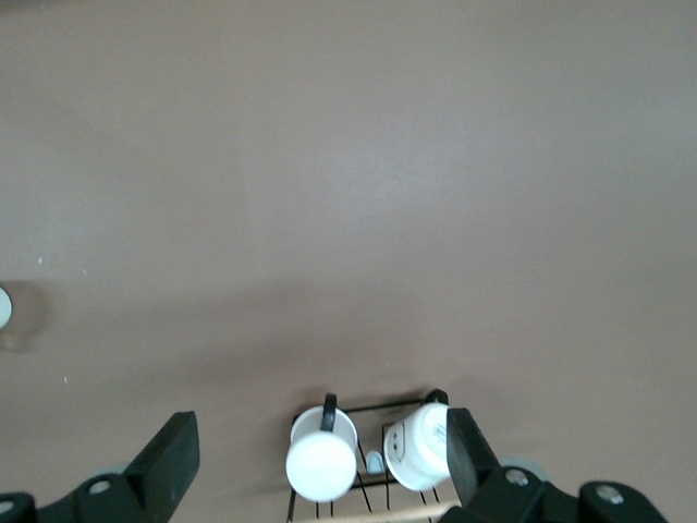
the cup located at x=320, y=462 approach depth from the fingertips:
12.7 inches
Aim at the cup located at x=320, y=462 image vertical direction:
down
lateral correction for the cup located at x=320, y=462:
left
